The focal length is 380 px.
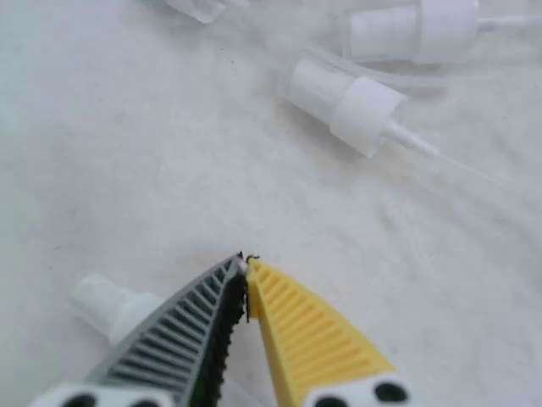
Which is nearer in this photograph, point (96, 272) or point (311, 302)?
point (311, 302)

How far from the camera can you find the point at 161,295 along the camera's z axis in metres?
0.156

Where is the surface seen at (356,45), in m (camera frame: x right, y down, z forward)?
(0.035, -0.058, 0.144)

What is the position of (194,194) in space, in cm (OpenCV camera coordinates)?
(-2.8, -0.2, 15.4)

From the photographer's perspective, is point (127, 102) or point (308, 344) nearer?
point (308, 344)

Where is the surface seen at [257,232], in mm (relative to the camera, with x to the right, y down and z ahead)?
(-2, 13, 149)

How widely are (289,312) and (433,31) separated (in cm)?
11.1

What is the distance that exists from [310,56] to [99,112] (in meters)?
0.091

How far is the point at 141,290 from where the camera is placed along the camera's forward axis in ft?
0.519

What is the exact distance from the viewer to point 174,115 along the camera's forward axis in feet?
0.514

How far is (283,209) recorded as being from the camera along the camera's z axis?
0.149 meters

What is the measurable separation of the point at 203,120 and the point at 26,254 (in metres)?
0.096

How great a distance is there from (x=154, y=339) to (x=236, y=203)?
0.070 m

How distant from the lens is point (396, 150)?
146 millimetres

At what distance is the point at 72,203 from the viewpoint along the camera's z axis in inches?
6.33

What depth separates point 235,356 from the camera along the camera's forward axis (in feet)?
0.488

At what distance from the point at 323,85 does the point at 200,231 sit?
0.239 ft

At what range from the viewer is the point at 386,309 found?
0.145 meters

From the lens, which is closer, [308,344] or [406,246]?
[308,344]

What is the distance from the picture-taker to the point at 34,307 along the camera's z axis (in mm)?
164

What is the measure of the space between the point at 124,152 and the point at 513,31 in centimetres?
15.5
